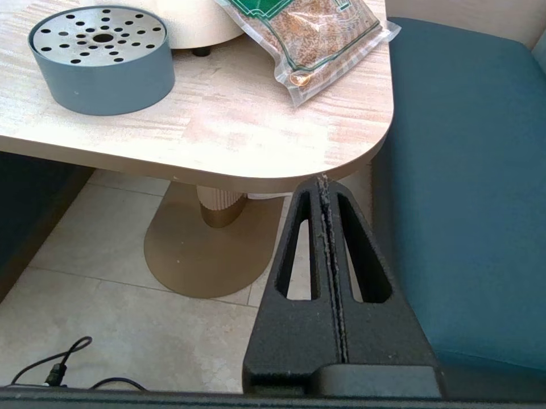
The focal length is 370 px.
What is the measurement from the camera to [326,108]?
37.0 cm

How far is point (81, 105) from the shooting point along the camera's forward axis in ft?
1.095

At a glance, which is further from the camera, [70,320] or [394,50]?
[394,50]

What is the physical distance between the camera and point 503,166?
30.21 inches

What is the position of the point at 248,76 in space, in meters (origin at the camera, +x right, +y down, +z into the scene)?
(-0.026, -0.140, 0.400)

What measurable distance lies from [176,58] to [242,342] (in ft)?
2.287

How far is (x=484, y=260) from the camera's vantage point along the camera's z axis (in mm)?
613

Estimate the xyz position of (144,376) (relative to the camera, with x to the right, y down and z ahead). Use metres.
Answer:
(-0.289, 0.391, 0.826)

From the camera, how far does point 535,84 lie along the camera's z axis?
0.986 metres

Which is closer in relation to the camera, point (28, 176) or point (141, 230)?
point (28, 176)

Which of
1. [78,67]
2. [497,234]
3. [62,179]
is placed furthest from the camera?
[62,179]

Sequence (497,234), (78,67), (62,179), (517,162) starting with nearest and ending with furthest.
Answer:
1. (78,67)
2. (497,234)
3. (517,162)
4. (62,179)

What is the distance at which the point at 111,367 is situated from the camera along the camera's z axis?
0.837 meters

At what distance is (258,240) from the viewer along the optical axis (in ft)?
3.463

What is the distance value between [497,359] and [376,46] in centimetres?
48.7

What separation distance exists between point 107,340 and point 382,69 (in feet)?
2.762

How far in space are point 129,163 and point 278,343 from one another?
0.278 m

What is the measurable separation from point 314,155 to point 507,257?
50.0cm

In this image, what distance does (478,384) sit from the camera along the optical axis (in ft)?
1.916

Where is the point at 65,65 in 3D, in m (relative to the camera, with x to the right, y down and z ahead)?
(-0.172, -0.115, 0.307)

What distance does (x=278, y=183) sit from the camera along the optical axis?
0.309m

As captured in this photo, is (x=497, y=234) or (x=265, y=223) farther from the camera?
(x=265, y=223)

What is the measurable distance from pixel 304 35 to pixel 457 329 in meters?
0.473
